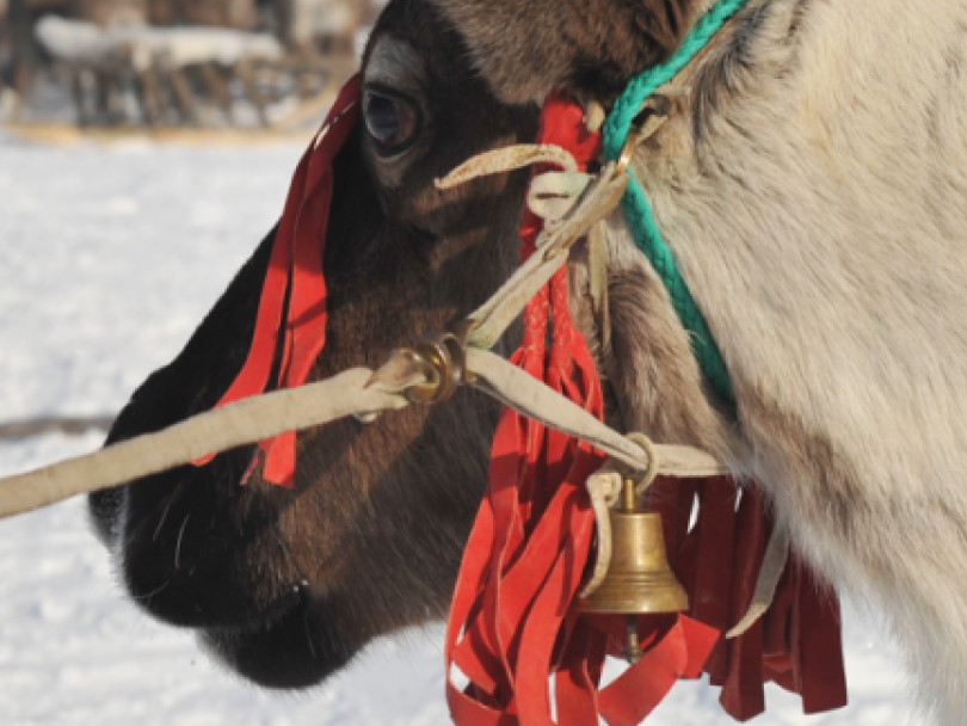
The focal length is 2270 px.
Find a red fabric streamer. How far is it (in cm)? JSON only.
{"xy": [296, 288], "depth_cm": 109.0}
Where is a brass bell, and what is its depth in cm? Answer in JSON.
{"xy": [635, 570], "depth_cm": 101.5}
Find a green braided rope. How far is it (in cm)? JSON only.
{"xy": [660, 79], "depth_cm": 96.4}
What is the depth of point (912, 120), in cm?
93.9
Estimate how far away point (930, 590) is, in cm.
94.8
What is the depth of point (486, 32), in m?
0.955
